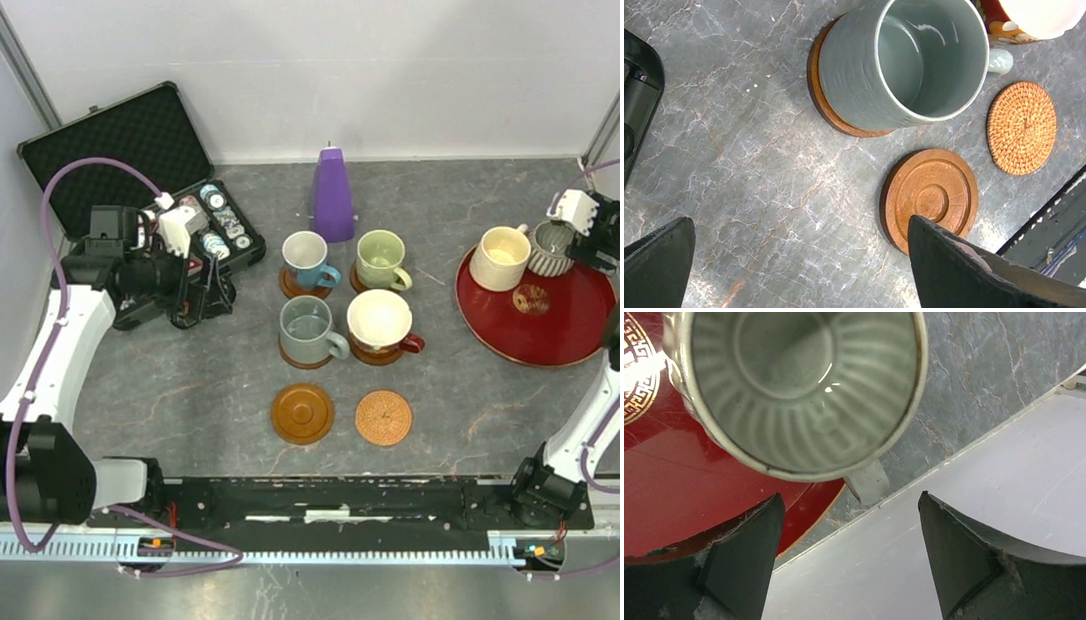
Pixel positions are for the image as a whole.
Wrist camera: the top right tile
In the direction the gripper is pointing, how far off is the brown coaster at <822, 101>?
roughly 16.5 cm
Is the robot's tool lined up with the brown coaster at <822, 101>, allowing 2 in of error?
no
